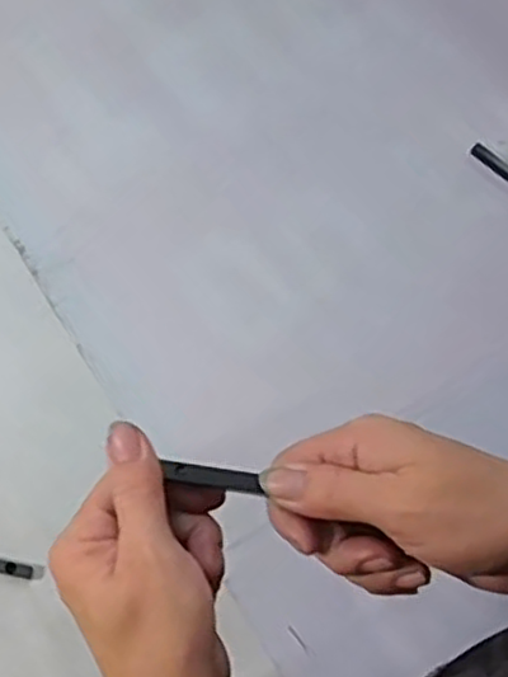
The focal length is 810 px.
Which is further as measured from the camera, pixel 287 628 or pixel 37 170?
pixel 37 170

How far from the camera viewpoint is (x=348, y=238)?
0.652 m

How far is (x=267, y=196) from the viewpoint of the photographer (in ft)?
2.137

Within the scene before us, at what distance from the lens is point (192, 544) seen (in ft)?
1.080

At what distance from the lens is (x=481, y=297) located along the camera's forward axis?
0.649 meters

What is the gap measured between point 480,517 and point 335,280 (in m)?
0.358

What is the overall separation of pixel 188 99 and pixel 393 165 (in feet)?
0.596

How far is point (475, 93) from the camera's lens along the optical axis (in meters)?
0.726

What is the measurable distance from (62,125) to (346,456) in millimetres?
459

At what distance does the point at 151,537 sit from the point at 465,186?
47.8 centimetres

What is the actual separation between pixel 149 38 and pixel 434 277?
33.1cm

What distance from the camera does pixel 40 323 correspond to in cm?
59.2

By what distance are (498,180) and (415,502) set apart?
0.460 meters

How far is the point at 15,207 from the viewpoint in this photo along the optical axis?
0.633 m

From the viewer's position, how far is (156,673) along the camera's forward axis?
0.292m

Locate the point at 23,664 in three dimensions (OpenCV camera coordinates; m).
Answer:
(-0.143, 0.202, 0.491)

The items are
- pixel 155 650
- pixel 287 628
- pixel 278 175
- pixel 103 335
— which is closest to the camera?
pixel 155 650

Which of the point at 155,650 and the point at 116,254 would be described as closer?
the point at 155,650

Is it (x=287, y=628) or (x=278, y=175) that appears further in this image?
(x=278, y=175)

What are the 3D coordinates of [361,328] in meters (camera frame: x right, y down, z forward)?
(0.081, -0.008, 0.633)

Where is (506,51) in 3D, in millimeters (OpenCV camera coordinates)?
(228, -262, 764)

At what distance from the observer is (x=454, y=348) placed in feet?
2.082

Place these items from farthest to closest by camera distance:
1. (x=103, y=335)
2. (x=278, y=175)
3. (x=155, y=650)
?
(x=278, y=175)
(x=103, y=335)
(x=155, y=650)
